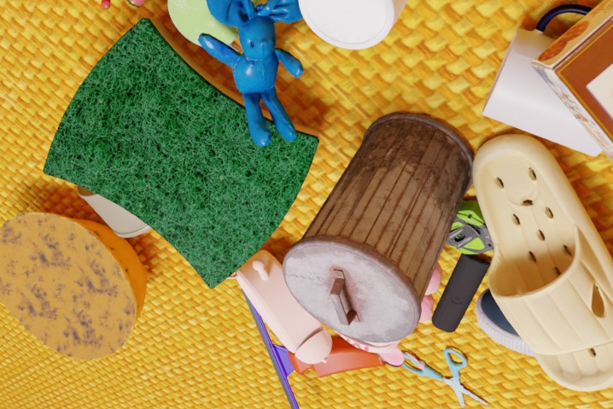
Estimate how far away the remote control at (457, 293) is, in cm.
92.2
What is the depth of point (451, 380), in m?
1.03
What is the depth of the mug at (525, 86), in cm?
64.9
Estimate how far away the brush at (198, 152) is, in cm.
83.9
